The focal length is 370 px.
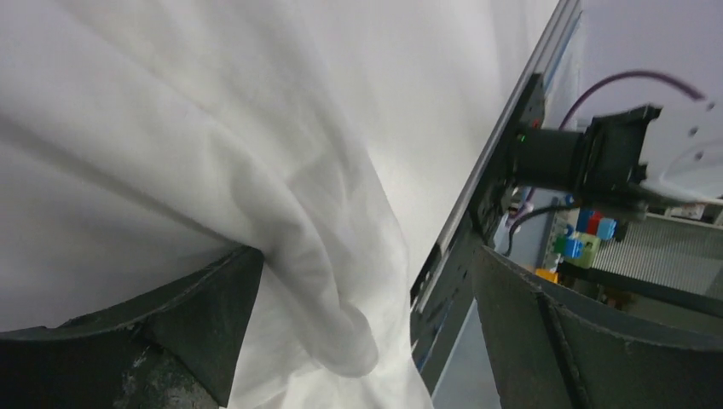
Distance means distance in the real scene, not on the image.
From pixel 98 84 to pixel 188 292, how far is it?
6.1cm

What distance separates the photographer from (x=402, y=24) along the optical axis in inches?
7.90

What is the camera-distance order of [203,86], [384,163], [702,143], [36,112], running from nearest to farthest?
[36,112]
[203,86]
[384,163]
[702,143]

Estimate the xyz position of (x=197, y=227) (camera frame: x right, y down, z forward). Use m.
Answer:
(-0.060, 0.007, 0.128)

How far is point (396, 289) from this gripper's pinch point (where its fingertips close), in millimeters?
57

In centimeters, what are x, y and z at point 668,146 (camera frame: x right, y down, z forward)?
(22.0, -4.5, 26.6)

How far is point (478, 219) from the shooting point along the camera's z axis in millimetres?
345

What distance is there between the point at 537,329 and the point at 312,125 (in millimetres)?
114

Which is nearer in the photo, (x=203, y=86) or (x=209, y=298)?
(x=209, y=298)

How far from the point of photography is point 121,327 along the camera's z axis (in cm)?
6.5

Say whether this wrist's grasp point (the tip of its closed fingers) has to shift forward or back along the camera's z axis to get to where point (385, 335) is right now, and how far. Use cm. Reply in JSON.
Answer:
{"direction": "forward", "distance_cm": 5.5}

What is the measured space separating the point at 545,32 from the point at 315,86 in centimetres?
38.6

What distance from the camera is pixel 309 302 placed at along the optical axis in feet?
0.536

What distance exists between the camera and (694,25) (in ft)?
1.573

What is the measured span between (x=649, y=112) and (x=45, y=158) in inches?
14.58

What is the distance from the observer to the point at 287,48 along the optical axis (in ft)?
0.467

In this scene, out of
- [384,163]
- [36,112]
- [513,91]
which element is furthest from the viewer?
[513,91]

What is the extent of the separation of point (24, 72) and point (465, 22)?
250 millimetres

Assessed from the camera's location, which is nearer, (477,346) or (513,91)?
(513,91)

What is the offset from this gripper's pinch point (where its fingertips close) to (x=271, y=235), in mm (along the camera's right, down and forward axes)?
(-36, -7, -5)

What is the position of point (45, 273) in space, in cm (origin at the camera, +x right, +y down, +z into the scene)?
(-8.5, 1.7, 9.6)

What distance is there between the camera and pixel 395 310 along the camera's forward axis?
0.665 feet

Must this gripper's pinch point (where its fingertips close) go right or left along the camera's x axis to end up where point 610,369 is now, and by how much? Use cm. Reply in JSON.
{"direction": "right", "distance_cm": 4.4}

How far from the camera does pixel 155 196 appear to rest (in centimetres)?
11.3

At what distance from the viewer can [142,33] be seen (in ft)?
0.339

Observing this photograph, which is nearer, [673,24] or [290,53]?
[290,53]

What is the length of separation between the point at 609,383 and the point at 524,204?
1.389ft
